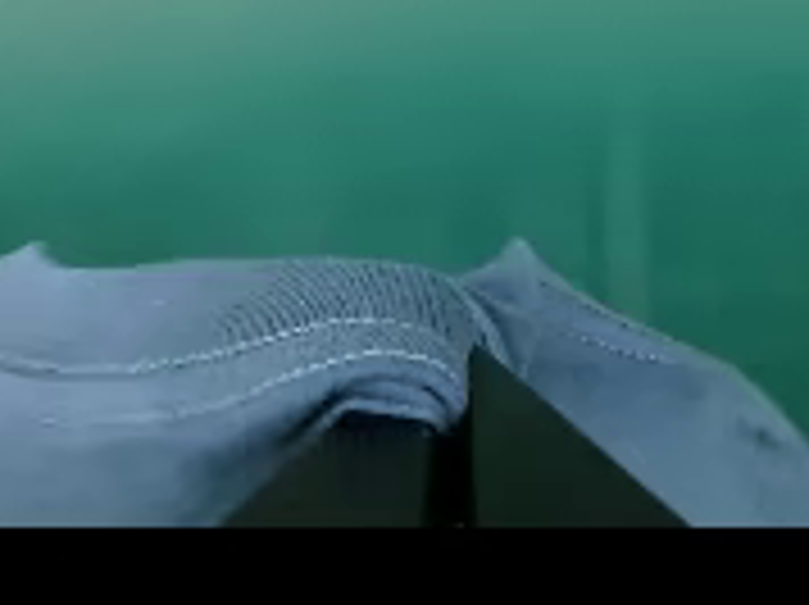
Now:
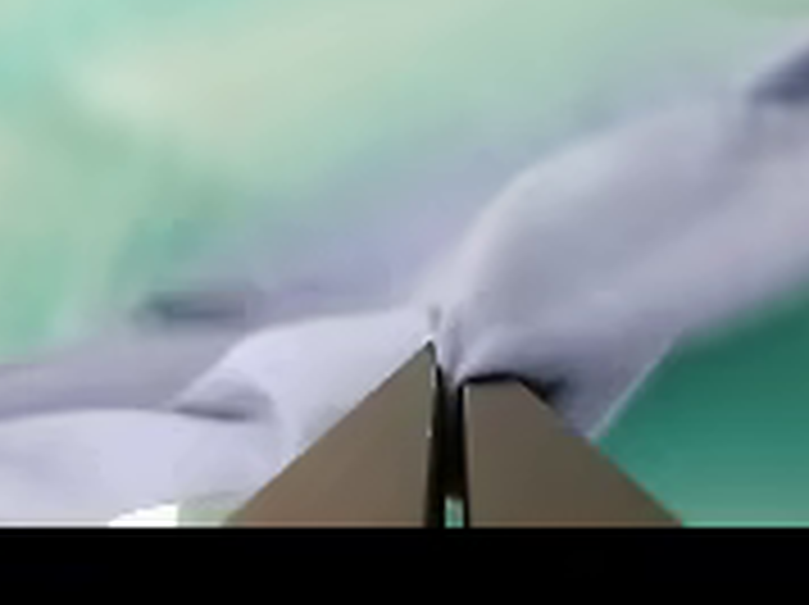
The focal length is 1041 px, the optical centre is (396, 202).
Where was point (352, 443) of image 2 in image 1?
on the gripper
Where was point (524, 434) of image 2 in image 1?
on the gripper
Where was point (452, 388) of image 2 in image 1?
on the gripper
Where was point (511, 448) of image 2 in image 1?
on the gripper
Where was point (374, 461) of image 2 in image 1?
on the gripper
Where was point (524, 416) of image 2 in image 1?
on the gripper
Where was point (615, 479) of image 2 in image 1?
on the gripper
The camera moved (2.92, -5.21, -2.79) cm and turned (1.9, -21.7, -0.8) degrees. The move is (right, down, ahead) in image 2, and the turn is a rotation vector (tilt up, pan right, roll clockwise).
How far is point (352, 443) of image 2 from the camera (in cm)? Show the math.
Match in image 1: it moves with the camera, so can't triangulate
Estimated depth ~ 12.7 cm
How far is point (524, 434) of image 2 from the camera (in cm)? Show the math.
Match in image 1: it moves with the camera, so can't triangulate
Estimated depth ~ 12.9 cm
